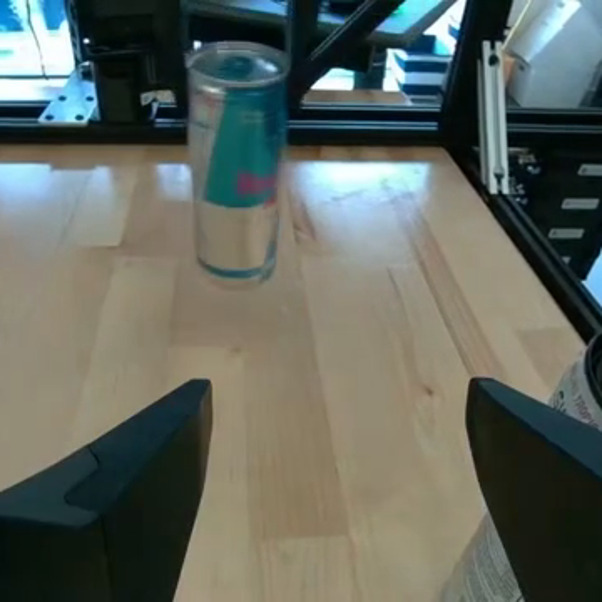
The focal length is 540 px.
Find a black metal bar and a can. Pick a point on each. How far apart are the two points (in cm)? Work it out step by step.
Black metal bar: at (316, 66), depth ≈ 53.5 cm
Can: at (238, 69), depth ≈ 26.6 cm
Gap in the image plane ≈ 13.4 cm
Depth gap = 53.5 − 26.6 = 26.9 cm
Total distance = √(gap in the image plane² + depth gap²) = √(13.4² + 26.9²) = 30.1 cm
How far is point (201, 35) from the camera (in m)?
0.795
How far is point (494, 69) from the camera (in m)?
0.530
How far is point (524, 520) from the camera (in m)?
0.083
